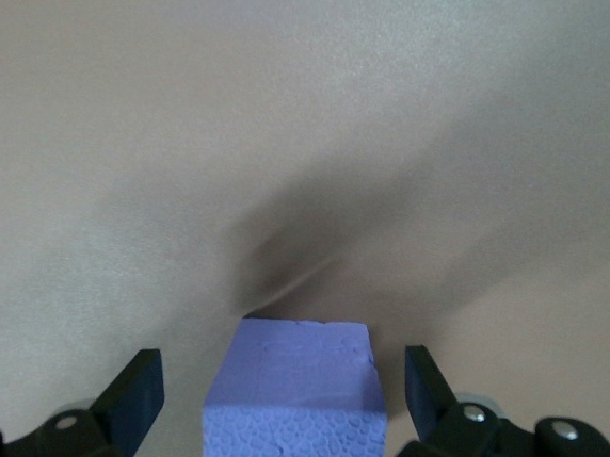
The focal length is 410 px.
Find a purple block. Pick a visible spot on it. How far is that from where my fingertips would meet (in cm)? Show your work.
Where the fingertips would meet: at (284, 353), depth ≈ 16.4 cm
Purple block: at (295, 390), depth ≈ 14.1 cm
Ahead = object depth - fingertip depth = 14.1 - 16.4 = -2.3 cm
Right of the fingertips ≈ 0.5 cm
Down from the fingertips ≈ 0.5 cm
Total distance = √(ahead² + right² + down²) = √((-2.3)² + 0.5² + 0.5²) = 2.4 cm
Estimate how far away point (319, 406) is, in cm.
13.4
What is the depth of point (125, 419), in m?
0.12
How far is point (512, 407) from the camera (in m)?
0.19
